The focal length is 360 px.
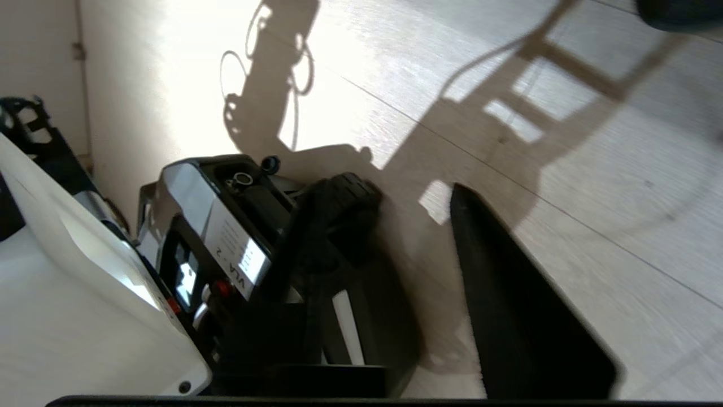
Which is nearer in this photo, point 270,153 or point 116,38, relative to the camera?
point 270,153

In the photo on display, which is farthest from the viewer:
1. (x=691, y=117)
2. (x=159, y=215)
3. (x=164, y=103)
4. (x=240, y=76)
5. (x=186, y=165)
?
(x=164, y=103)

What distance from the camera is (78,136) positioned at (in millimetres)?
1409

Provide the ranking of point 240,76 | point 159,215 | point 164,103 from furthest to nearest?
point 164,103, point 240,76, point 159,215

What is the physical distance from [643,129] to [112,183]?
5.643 feet

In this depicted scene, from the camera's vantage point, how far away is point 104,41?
1.13 meters

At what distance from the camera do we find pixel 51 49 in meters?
1.21

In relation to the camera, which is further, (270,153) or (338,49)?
(270,153)

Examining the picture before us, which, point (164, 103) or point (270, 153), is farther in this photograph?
point (164, 103)

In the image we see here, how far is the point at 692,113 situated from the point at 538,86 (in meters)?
0.14

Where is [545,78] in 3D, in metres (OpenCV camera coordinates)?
(0.198, -0.133, 0.394)

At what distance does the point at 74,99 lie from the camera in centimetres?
133.2

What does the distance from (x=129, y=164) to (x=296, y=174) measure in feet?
2.97

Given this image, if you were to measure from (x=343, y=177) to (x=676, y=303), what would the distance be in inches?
15.91

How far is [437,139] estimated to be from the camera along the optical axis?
49.3 cm

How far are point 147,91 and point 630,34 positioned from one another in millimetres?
1107

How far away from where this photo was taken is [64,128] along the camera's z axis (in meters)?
1.37

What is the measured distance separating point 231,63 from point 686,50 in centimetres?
70.9

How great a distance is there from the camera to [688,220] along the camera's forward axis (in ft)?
1.13

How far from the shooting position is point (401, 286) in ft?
1.97

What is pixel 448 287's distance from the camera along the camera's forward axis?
541 millimetres

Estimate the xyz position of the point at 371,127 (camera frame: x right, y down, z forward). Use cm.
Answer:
(1.4, -11.3, 55.6)

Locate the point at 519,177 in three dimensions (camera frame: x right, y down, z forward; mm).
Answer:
(188, -29, 437)
